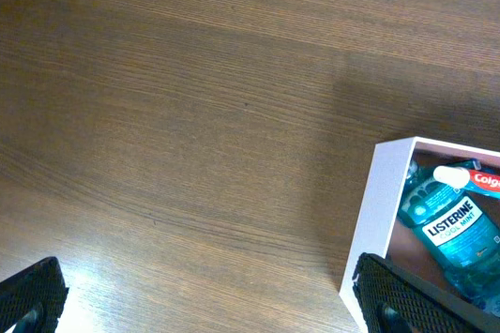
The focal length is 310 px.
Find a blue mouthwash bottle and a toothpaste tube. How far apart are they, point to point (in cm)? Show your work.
Blue mouthwash bottle: at (468, 244), depth ~ 31.5 cm
Toothpaste tube: at (489, 184), depth ~ 30.0 cm
Difference in the image plane ~ 6.4 cm
Depth difference = 31.5 - 30.0 = 1.5 cm
Total distance = sqrt(difference in the image plane**2 + depth difference**2) = sqrt(6.4**2 + 1.5**2) = 6.6 cm
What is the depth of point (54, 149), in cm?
43.3
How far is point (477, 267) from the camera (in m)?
0.315
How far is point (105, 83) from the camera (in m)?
0.422
